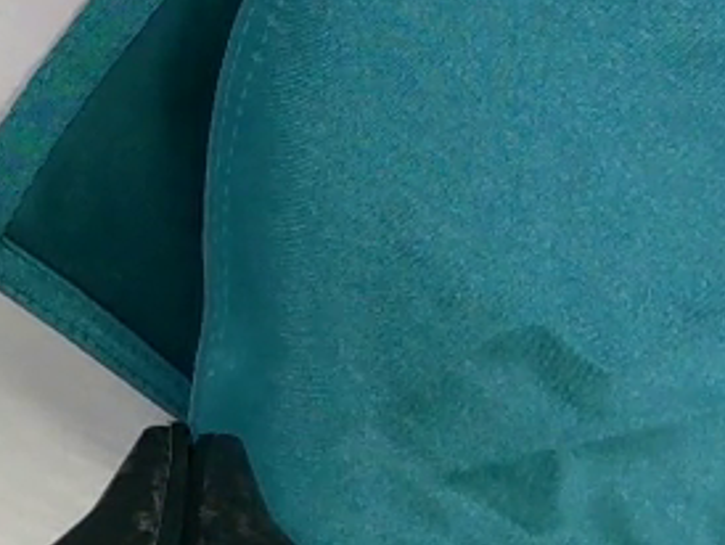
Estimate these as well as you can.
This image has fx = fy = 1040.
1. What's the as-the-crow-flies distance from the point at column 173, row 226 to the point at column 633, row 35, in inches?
3.4
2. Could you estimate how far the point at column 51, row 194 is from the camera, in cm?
16.9
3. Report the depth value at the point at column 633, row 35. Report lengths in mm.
186
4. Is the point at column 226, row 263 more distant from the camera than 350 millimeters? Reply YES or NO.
NO.
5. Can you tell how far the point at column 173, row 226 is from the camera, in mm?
177
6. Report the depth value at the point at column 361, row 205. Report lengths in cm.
18.5
